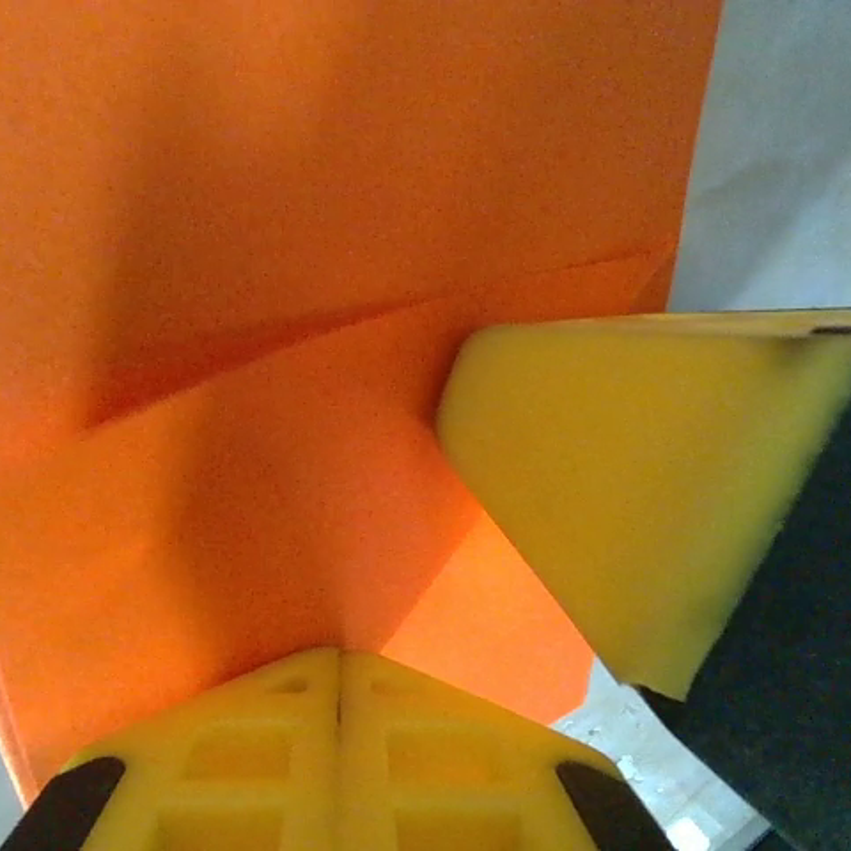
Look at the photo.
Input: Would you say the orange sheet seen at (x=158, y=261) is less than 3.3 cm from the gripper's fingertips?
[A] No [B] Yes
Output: [A]
